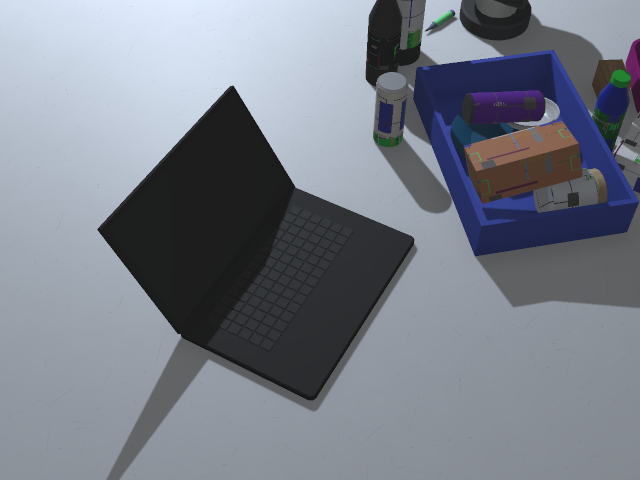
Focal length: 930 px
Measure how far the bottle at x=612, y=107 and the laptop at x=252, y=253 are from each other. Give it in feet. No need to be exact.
2

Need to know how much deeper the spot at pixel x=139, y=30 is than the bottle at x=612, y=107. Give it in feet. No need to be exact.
1

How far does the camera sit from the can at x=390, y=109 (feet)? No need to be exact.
5

